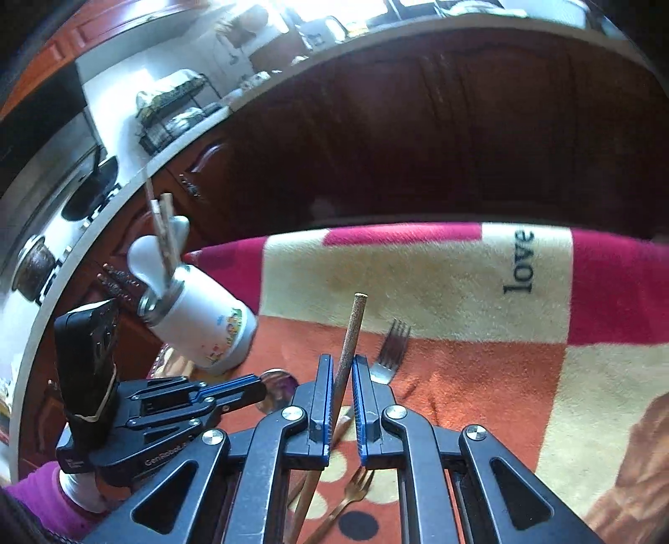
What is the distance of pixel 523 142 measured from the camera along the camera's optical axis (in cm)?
52.3

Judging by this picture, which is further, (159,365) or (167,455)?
(159,365)

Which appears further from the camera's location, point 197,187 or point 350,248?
point 197,187

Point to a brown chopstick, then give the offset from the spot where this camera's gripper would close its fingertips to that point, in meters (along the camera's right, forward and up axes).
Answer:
(351,335), offset (0.006, -0.009, 0.019)

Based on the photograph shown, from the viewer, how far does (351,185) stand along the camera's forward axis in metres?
1.000

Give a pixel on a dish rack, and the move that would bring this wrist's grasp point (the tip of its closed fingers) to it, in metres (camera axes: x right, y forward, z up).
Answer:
(176, 109), offset (-0.937, 0.850, 1.133)

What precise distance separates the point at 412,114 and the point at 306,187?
0.593 metres

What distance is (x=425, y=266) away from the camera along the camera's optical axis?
215mm

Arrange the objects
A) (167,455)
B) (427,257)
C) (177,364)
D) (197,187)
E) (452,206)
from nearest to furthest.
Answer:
(167,455), (427,257), (177,364), (197,187), (452,206)

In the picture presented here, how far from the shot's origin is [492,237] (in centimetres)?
18.3

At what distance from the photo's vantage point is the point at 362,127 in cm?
74.5

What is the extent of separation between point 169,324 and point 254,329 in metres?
0.112

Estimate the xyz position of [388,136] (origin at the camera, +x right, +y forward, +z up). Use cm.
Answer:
(17.4, 74.1, 54.6)

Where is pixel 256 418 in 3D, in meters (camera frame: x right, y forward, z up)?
(-0.084, 0.243, -0.128)

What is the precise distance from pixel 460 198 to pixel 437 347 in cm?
84.0

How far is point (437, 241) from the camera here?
0.684 ft

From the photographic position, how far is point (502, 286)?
0.176 m

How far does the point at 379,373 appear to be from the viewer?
21.9 centimetres

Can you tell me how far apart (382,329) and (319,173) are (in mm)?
946
